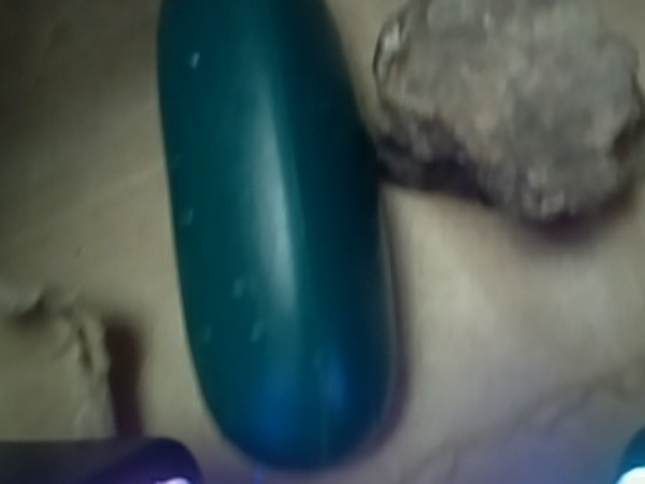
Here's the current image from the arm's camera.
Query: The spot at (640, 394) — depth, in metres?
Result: Approx. 0.074 metres.
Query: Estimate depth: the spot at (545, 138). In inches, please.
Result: Approx. 2.4 inches.
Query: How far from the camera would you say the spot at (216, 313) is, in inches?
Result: Approx. 2.7 inches.
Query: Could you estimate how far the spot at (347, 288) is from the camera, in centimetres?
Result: Approx. 6.7 centimetres.
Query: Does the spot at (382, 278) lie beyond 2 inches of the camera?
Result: Yes.
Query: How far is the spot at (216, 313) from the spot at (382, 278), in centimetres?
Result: Approx. 2.0 centimetres.
